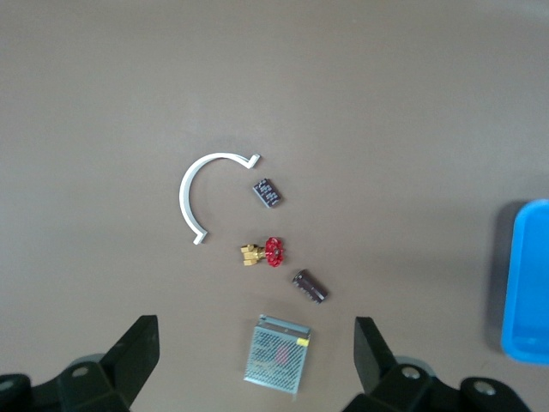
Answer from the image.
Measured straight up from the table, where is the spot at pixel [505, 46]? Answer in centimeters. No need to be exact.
0 centimeters
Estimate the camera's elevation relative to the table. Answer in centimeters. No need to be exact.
59 centimeters
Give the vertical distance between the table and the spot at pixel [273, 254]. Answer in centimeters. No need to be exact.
5 centimeters
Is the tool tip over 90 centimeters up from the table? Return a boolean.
false
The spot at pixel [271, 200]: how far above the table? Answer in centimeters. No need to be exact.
2 centimeters
